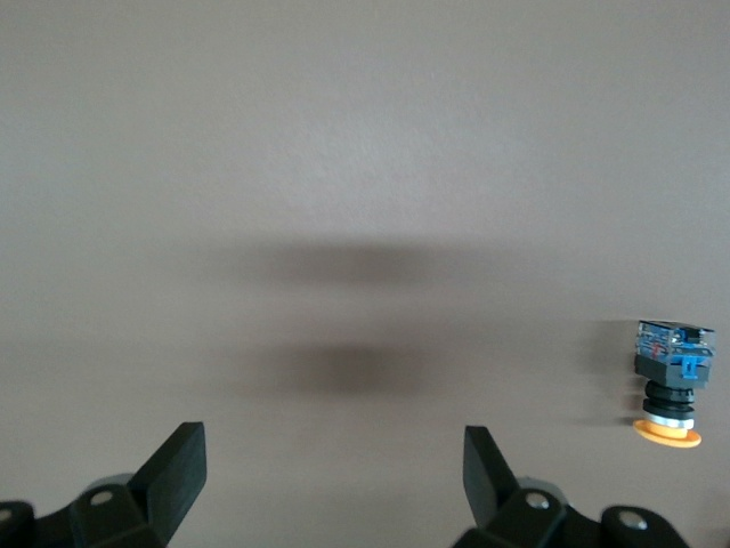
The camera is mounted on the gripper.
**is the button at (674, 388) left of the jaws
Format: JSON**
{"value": false}

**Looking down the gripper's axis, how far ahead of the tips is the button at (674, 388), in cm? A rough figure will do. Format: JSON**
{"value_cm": 12}

